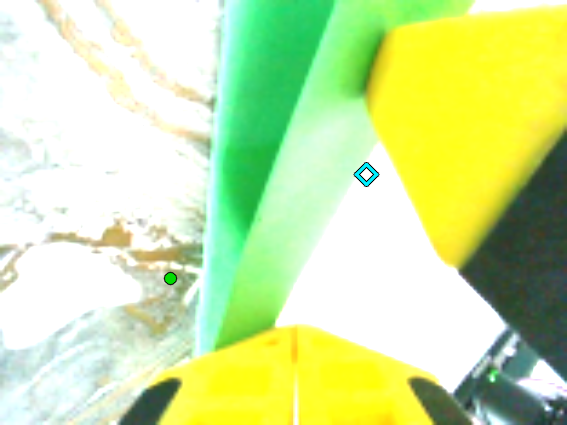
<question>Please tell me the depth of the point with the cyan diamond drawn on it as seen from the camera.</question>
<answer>10.7 centimeters</answer>
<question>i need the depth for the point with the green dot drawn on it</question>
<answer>7.4 centimeters</answer>
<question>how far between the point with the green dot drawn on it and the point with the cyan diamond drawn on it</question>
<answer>6.5 centimeters</answer>
